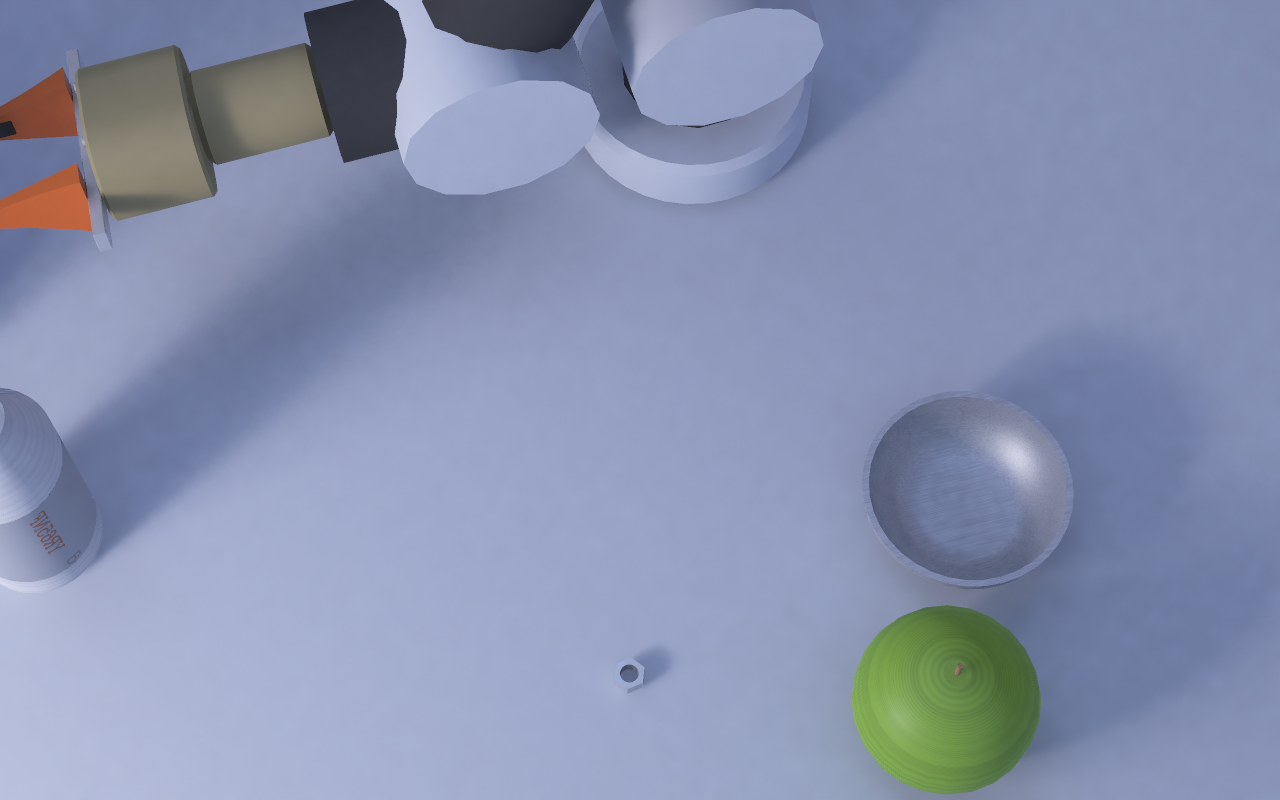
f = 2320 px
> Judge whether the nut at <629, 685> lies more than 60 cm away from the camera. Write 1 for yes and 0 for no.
1
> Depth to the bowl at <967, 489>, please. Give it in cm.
107.7
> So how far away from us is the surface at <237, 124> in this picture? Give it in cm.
102.7
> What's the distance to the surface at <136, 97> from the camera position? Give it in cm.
101.9
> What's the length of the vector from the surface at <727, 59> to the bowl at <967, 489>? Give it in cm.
22.8
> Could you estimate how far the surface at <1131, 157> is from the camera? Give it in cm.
115.6
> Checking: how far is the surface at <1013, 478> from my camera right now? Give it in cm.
107.7
